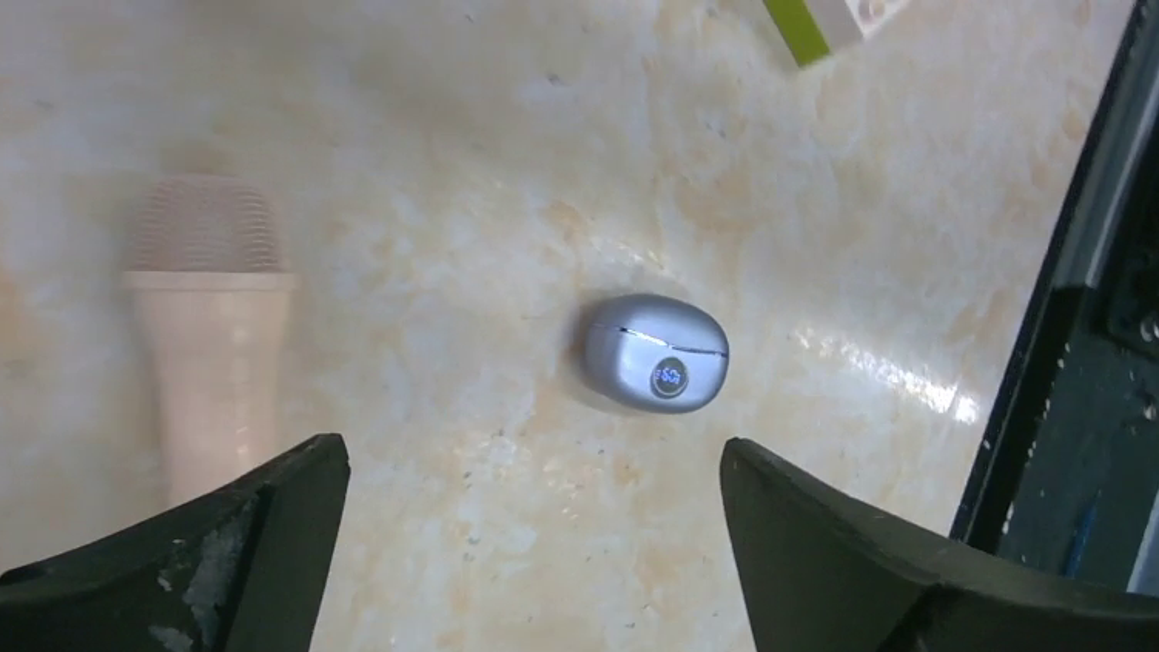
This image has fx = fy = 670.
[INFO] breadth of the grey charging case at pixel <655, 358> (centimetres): 6.0
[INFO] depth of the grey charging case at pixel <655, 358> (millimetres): 264
